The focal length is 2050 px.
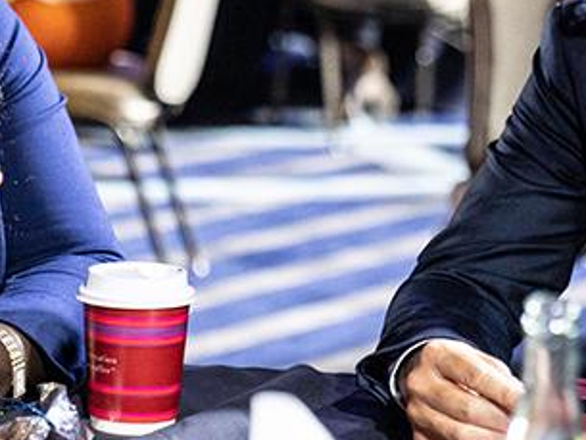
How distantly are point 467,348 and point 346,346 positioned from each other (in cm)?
270

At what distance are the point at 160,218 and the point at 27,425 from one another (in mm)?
4010

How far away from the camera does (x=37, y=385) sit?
1.72 meters

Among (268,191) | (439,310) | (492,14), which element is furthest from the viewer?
(268,191)

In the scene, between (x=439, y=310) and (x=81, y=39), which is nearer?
(x=439, y=310)

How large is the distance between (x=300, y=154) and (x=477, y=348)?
468cm

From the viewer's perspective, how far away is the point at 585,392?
1.63m

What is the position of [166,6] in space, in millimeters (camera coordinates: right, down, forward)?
(-273, -460, 4399)

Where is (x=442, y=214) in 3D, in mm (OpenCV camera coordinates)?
(411, -16, 5646)

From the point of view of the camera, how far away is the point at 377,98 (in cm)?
693

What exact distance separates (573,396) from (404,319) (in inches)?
29.2

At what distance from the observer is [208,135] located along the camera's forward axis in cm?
665

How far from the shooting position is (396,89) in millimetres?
7235

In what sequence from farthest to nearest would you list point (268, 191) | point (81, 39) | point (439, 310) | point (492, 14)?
1. point (268, 191)
2. point (81, 39)
3. point (492, 14)
4. point (439, 310)

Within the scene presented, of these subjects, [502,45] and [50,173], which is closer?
[50,173]

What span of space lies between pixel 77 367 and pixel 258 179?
4.26 metres

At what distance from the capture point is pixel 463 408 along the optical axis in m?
1.54

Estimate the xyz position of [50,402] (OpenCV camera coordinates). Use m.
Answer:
(-0.19, 0.14, 1.57)

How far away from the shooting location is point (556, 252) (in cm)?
195

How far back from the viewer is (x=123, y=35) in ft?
15.4

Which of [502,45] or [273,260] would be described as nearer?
[502,45]

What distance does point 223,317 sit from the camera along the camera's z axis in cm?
452

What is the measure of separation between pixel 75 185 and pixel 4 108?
0.10 meters
